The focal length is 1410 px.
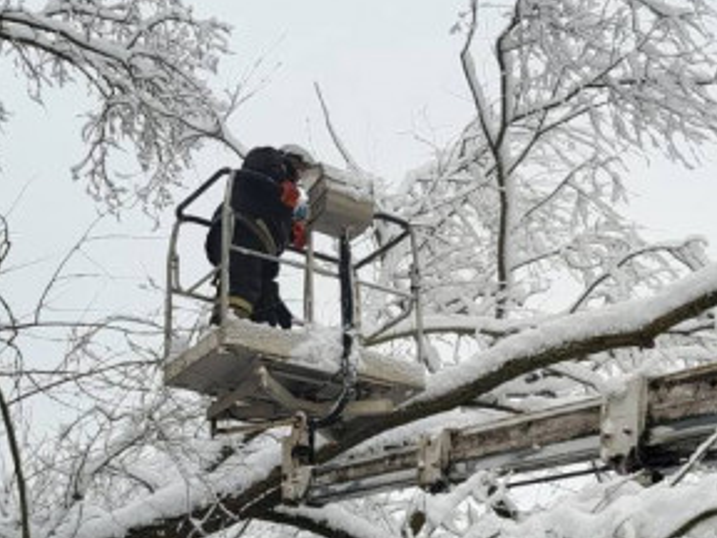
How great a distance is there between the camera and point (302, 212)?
25.7ft

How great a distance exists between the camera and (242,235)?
7904 millimetres

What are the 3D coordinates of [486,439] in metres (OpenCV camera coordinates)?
(0.65, 0.86, 7.19)

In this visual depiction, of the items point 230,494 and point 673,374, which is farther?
point 230,494

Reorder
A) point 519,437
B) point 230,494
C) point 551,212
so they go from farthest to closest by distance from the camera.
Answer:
1. point 551,212
2. point 230,494
3. point 519,437

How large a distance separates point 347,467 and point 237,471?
0.67 m

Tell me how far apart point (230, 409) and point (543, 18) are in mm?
3230

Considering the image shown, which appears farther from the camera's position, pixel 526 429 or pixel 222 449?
pixel 222 449

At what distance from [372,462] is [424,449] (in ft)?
1.91

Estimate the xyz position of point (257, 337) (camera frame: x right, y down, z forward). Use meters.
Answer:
(-0.48, 0.33, 6.94)

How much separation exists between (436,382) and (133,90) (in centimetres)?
259

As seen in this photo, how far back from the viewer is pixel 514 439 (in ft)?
22.8

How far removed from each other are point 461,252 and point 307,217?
14.2 ft

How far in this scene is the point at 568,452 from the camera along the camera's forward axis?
6544mm

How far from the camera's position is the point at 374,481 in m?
8.10

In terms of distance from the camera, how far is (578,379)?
8771 mm

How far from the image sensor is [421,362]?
7887 mm

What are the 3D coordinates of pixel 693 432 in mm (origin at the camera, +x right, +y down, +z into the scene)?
(1390, 678, 5811)

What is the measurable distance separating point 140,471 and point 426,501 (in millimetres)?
3027

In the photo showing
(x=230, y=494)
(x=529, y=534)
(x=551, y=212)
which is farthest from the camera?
(x=551, y=212)

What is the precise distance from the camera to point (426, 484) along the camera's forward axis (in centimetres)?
744

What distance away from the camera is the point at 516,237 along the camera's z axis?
39.9 feet

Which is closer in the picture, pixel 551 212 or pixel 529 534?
pixel 529 534
